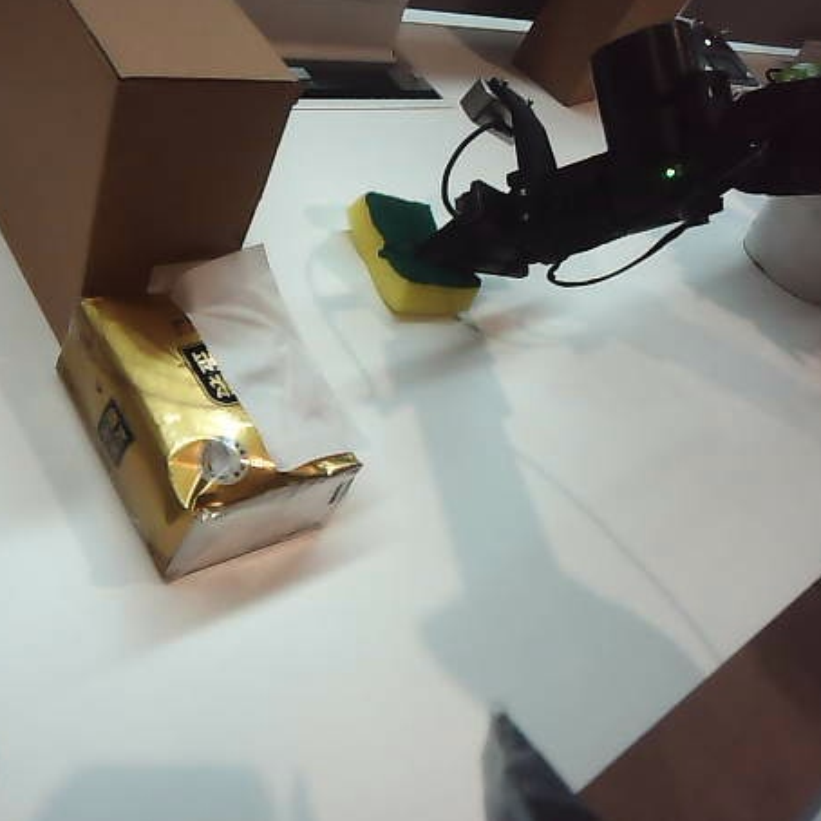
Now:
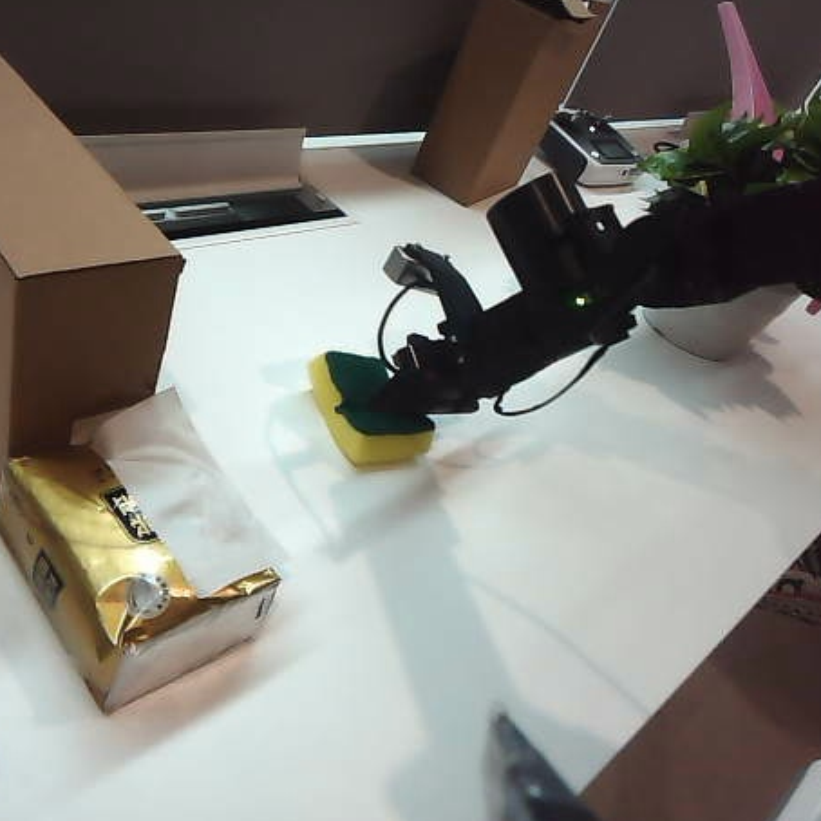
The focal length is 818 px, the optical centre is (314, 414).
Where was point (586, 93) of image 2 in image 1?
[704, 6]
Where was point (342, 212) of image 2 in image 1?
[437, 93]
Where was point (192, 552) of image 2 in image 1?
[273, 422]
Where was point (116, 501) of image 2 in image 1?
[195, 357]
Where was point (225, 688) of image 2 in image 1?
[290, 571]
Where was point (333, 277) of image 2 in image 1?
[423, 162]
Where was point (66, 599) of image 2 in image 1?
[134, 455]
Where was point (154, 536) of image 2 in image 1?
[234, 399]
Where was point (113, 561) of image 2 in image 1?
[188, 420]
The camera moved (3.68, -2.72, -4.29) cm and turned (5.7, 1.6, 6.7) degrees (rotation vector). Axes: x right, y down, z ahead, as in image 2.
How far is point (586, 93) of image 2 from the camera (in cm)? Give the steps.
Match in image 1: (704, 6)
Lens distortion: small
With the camera's turn undone = (704, 6) rotated by (-5.7, -1.6, -6.7) degrees = (617, 69)
Shift in x = 617 - 586 = 31 px
Pixels from centre = 617 - 314 = 303 px
Depth = (focal length * move right - pixels from centre * move ahead) / shift = (818 * 3.68 - 303 * (-4.29)) / 31 = (3010.24 - (-1299.87)) / 31 = 4310.11 / 31 = 139.0 cm
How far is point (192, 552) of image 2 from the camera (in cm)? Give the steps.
Match in image 1: (273, 422)
Lens distortion: small
With the camera's turn undone = (273, 422) rotated by (-5.7, -1.6, -6.7) degrees = (256, 510)
Shift in x = 256 - 192 = 64 px
Pixels from centre = 256 - 314 = -58 px
Depth = (focal length * move right - pixels from centre * move ahead) / shift = (818 * 3.68 - (-58) * (-4.29)) / 64 = (3010.24 - 248.82) / 64 = 2761.42 / 64 = 43.1 cm
